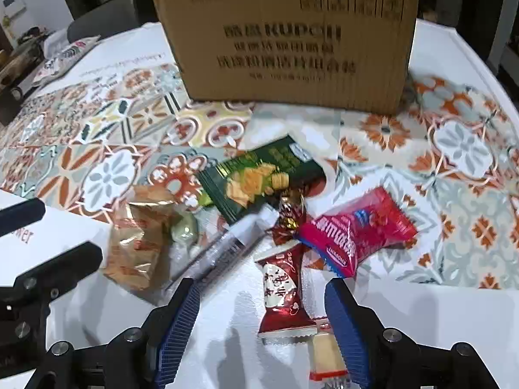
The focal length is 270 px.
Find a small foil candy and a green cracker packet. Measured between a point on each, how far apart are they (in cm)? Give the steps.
Small foil candy: pixel (292, 212), depth ≈ 18.0 cm
Green cracker packet: pixel (237, 183), depth ≈ 19.0 cm
Gap in the image plane ≈ 4.4 cm
Depth gap = 19.0 - 18.0 = 1.0 cm
Total distance = √(gap in the image plane² + depth gap²) = √(4.4² + 1.0²) = 4.5 cm
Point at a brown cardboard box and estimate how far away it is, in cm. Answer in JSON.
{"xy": [314, 29], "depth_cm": 18.1}
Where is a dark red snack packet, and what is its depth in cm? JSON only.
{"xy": [366, 224], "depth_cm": 15.6}
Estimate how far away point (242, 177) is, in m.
0.193
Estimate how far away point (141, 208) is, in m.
0.175
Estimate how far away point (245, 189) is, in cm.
18.7
